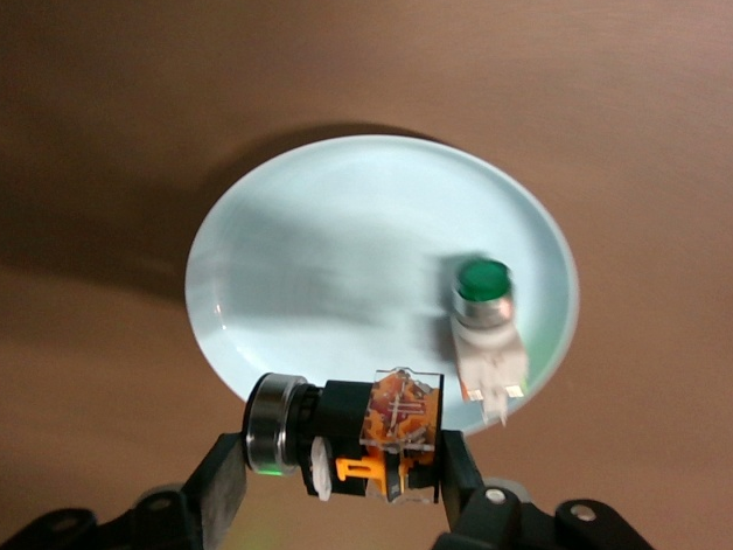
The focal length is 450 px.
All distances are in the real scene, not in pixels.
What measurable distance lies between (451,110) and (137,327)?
0.197 m

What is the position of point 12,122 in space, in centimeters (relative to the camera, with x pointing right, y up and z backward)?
(-14.7, 6.3, -18.8)

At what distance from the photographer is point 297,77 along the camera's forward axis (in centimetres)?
17.3

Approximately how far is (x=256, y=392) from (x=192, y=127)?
11.1 cm

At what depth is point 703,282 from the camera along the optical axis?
21.4 centimetres

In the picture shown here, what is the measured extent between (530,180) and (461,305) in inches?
2.39

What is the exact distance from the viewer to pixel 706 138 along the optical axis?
17.7 centimetres

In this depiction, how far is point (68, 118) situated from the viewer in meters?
0.186

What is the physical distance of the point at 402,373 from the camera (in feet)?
0.509

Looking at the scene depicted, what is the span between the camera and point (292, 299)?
22.8 centimetres

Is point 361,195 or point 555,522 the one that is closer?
point 555,522

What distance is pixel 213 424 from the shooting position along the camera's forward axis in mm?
291

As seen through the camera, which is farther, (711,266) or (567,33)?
(711,266)

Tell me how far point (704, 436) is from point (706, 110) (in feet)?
0.685

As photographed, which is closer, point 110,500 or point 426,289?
point 426,289

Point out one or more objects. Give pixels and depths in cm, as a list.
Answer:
- pale blue plate (333,264): 21.6 cm
- small white-and-green component (486,328): 19.7 cm
- orange switch (379,434): 13.7 cm

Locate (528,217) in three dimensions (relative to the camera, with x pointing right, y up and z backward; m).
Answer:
(0.068, 0.024, -0.190)

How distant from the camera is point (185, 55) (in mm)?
170
